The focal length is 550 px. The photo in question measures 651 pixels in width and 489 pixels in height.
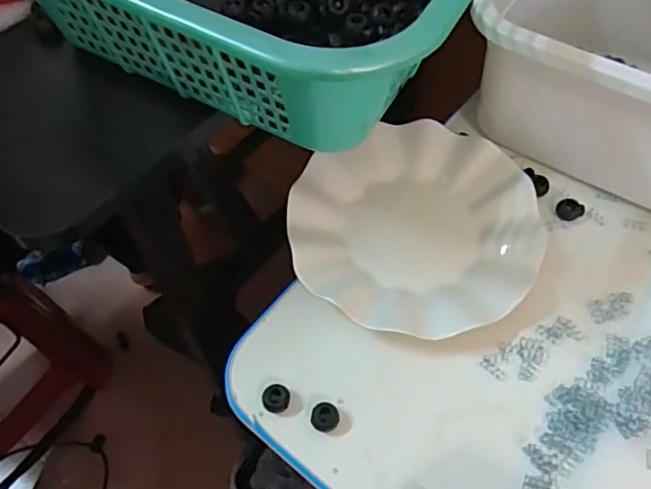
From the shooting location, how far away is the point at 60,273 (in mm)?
1124

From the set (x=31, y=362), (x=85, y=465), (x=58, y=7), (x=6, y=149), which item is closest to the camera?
(x=58, y=7)

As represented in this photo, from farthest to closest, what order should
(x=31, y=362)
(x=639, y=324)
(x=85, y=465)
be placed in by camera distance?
(x=31, y=362) > (x=85, y=465) > (x=639, y=324)

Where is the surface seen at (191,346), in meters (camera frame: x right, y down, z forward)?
(-0.137, 0.104, 0.565)

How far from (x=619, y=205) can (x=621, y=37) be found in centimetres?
16.7

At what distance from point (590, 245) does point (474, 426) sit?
174 mm

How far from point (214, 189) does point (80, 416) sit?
2.260ft

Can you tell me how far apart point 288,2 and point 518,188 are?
0.217 m

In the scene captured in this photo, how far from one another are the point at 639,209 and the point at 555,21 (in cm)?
19.5

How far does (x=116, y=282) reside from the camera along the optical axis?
118.0 centimetres

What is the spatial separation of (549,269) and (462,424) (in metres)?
0.137

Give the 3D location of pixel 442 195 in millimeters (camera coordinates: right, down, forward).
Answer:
(93, -39, 440)

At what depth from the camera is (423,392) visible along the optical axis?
36.1 centimetres

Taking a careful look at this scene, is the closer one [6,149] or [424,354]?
[424,354]

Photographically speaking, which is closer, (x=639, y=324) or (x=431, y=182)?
(x=639, y=324)

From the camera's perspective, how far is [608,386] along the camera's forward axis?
1.173 feet

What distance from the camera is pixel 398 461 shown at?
34.1cm

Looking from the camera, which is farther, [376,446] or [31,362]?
[31,362]

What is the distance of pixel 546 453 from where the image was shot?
0.340m

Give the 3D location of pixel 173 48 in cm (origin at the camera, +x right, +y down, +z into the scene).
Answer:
(-8.4, -10.9, 30.7)

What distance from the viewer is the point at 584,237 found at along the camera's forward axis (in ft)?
1.397

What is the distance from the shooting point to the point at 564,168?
44.9 centimetres

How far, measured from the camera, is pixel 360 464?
341 mm
